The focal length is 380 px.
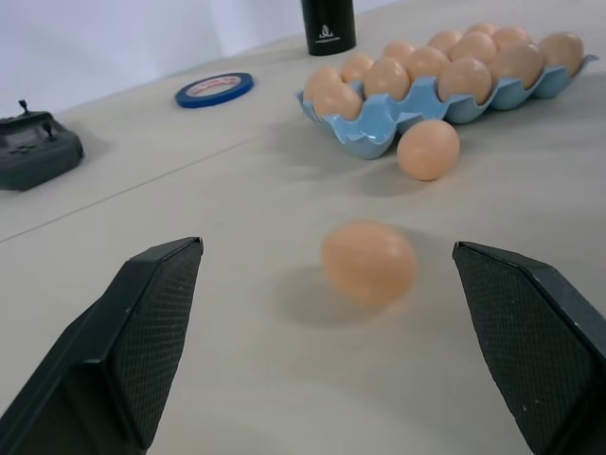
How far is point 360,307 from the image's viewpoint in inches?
6.74

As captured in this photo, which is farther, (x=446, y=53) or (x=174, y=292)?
(x=446, y=53)

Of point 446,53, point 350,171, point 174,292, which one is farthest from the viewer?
point 446,53

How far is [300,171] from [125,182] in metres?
0.17

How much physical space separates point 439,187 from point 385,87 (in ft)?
0.39

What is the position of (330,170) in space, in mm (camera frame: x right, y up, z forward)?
(24, 45, 292)

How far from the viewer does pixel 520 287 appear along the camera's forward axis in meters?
0.07

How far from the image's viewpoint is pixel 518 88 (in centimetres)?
28.9

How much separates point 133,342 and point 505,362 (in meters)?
0.07

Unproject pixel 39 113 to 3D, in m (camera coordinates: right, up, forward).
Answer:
(-0.361, 0.158, 0.510)

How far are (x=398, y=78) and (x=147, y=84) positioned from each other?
537mm

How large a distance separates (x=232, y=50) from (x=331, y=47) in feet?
0.83

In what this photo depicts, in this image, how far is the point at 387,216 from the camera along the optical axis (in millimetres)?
227

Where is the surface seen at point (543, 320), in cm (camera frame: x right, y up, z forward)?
(4.4, -1.7, 6.7)

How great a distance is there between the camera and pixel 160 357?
0.242 ft

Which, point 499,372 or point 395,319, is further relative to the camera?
point 395,319

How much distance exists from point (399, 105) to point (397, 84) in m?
0.02

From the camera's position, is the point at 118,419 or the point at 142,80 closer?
the point at 118,419

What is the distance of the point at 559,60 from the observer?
301 millimetres

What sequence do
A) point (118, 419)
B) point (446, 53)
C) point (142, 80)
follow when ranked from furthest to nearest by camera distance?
point (142, 80)
point (446, 53)
point (118, 419)

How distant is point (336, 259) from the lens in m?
0.16

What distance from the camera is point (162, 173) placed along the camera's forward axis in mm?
342

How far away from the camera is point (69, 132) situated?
0.41 m
